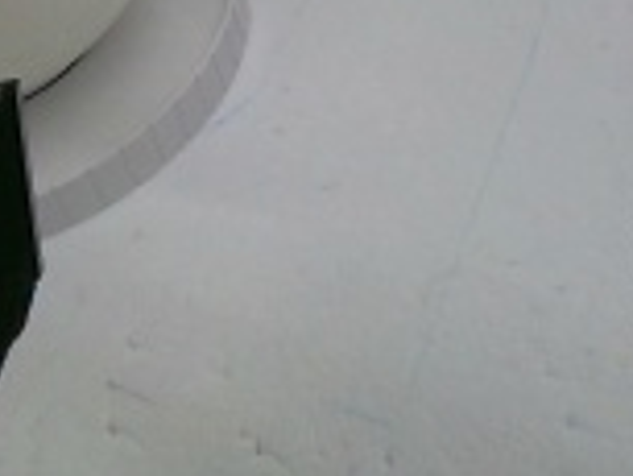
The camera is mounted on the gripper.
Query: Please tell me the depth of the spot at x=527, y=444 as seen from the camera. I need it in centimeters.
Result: ~18.7 centimeters
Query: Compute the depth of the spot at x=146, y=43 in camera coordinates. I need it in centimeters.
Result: ~25.6 centimeters
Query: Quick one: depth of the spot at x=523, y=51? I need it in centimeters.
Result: ~25.5 centimeters
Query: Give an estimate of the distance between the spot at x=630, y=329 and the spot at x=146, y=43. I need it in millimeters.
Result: ~150 millimeters
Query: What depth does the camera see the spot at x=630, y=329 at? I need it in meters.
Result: ~0.200 meters
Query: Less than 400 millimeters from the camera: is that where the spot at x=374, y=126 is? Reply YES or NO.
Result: YES
